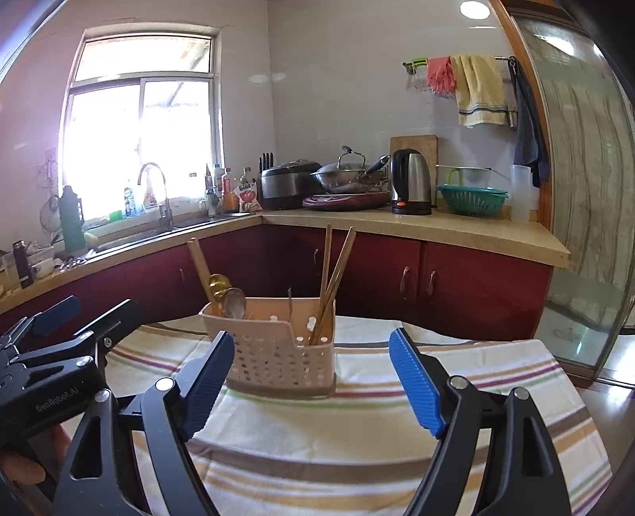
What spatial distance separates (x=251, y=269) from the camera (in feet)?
3.560

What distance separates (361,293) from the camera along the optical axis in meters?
0.800

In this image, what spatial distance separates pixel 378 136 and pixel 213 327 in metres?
1.251

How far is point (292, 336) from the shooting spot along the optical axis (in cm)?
29.6

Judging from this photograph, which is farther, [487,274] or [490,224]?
[490,224]

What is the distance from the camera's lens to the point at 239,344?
317 millimetres

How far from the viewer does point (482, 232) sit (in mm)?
486

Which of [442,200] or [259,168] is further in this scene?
[259,168]

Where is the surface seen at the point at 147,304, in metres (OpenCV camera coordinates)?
(-0.603, 0.122, 0.753)

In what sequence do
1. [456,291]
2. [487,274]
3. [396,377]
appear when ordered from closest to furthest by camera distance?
[396,377] < [487,274] < [456,291]

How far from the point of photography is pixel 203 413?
7.8 cm

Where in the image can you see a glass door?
(587, 199)

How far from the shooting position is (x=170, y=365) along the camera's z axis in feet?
1.345

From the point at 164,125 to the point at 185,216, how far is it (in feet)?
2.236

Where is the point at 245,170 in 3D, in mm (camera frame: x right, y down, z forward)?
(-391, -605, 1337)

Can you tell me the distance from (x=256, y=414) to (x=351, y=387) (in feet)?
0.511

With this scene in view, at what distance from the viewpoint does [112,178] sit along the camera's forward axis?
101.4cm

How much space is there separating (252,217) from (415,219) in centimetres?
67.8
